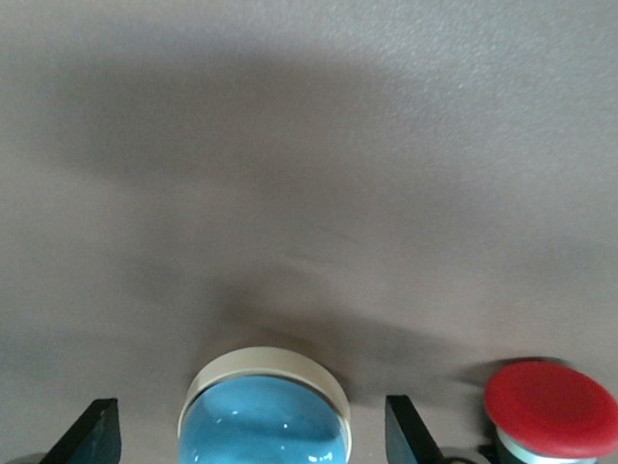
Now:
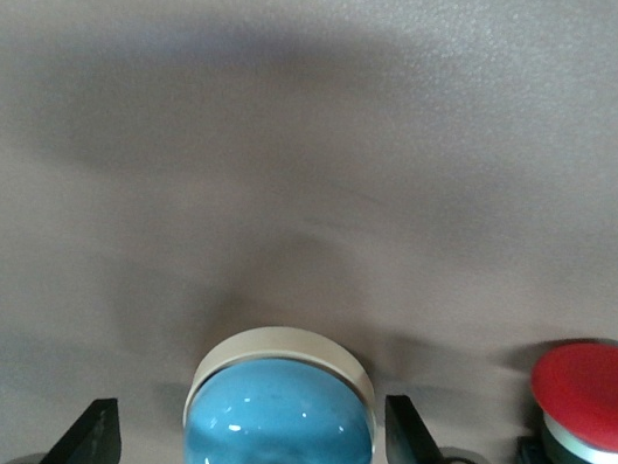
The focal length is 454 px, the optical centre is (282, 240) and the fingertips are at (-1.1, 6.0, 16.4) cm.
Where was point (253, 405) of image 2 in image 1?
[241, 417]
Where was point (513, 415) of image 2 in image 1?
[472, 425]
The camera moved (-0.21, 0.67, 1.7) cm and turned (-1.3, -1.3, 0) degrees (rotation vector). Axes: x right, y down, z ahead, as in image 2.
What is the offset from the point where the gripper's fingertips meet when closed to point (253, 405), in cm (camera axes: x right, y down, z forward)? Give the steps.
Match in image 1: (241, 417)
Lens distortion: small
Without the rotation = (241, 417) rotated by (1.3, 1.3, 0) degrees = (252, 405)
Parallax in x = 252 - 253 = -1 px, too small to triangulate
Depth by eye ~ 12.0 cm
Right of the camera = (x - centre x) * depth / focal length = (253 - 282) * 12.0 / 454 = -0.8 cm
Down from the camera = (y - centre y) * depth / focal length = (405 - 240) * 12.0 / 454 = 4.4 cm
Offset = (right, down, depth) - fingertips = (-0.8, 4.4, 12.0) - (-1.1, 6.0, 16.4) = (0.3, -1.6, -4.4) cm
If I closed now, would that point be between the fingertips? no
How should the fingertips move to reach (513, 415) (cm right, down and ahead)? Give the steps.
Match in image 1: (472, 425)
Lens distortion: small
Without the rotation = (472, 425) rotated by (1.3, 1.3, 0) degrees = (482, 415)
Parallax in x = 482 - 513 = -31 px
Pixels from centre = 482 - 282 = 200 px
Depth = (focal length * move right - pixels from centre * move ahead) / parallax = (454 * (-0.21) - 200 * 1.7) / (-31) = (-95.34 - 340) / (-31) = -435.34 / (-31) = 14.0 cm
Right of the camera = (x - centre x) * depth / focal length = (513 - 282) * 14.0 / 454 = 7.1 cm
Down from the camera = (y - centre y) * depth / focal length = (415 - 240) * 14.0 / 454 = 5.4 cm
Offset = (right, down, depth) - fingertips = (7.1, 5.4, 14.0) - (-1.1, 6.0, 16.4) = (8.2, -0.6, -2.4) cm
If I closed now, would that point be between the fingertips? no
